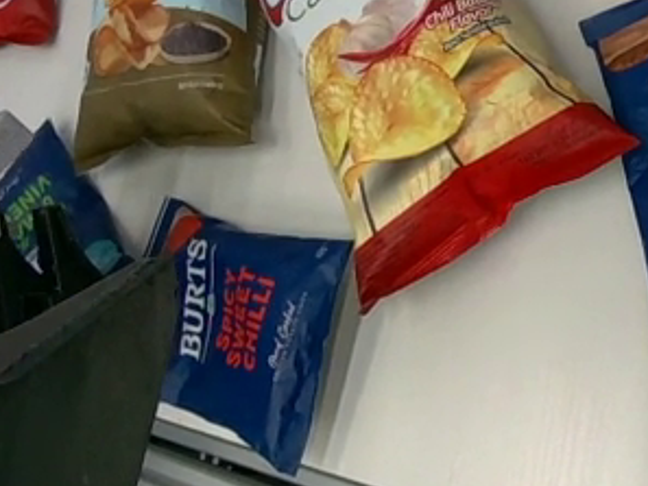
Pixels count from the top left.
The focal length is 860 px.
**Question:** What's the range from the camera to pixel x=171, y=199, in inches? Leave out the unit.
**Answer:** 25.1

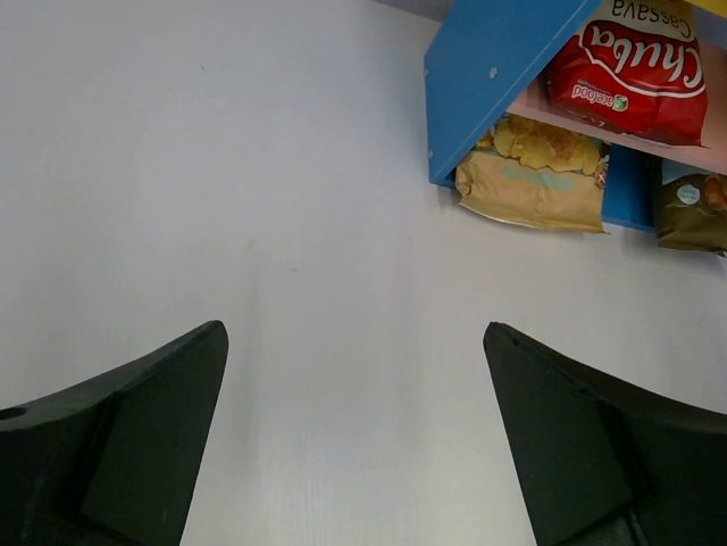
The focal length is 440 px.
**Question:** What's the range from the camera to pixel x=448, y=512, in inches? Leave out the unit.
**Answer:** 15.5

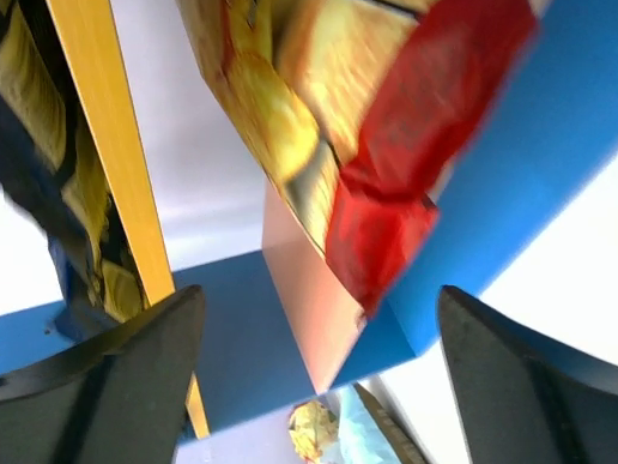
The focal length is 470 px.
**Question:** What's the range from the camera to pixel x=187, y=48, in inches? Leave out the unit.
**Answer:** 17.8

